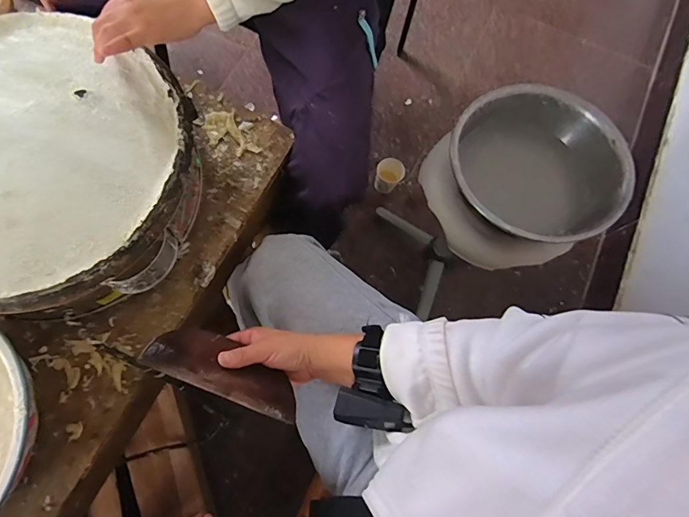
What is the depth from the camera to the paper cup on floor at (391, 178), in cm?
113.3
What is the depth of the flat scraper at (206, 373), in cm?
47.1
